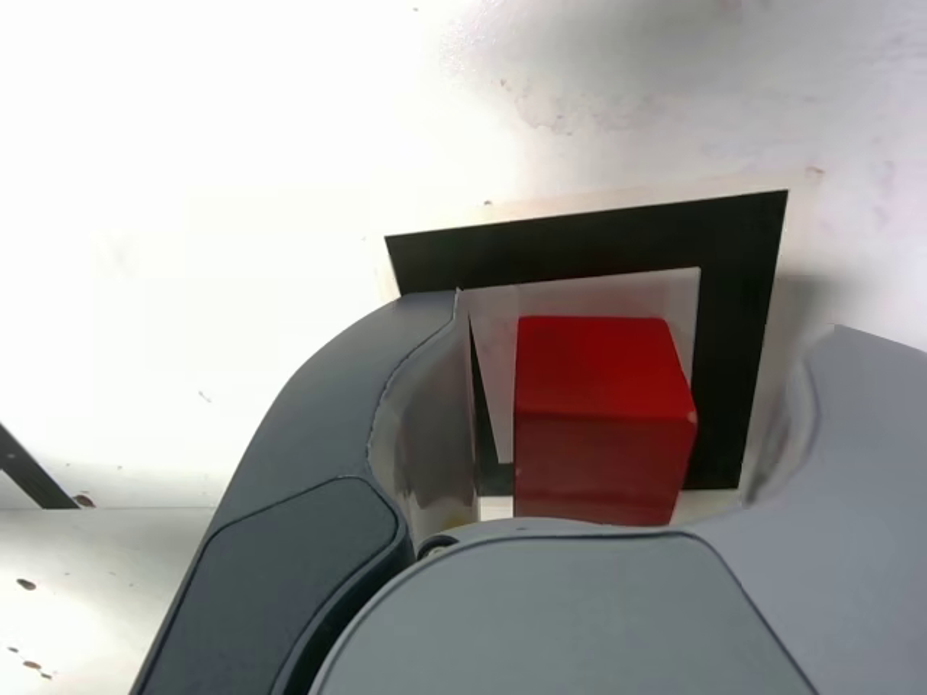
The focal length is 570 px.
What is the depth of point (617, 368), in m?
0.14
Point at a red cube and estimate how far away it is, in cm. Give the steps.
Location: (603, 398)
Endpoints: (514, 421), (695, 421)
Apparent span = 695 - 514 = 181 px
True span ≈ 3.9 cm
Distance from the camera = focal length · true span / apparent span = 570 · 3.9 / 181 = 12.3 cm
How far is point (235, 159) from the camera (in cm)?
13.9
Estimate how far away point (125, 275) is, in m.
0.17
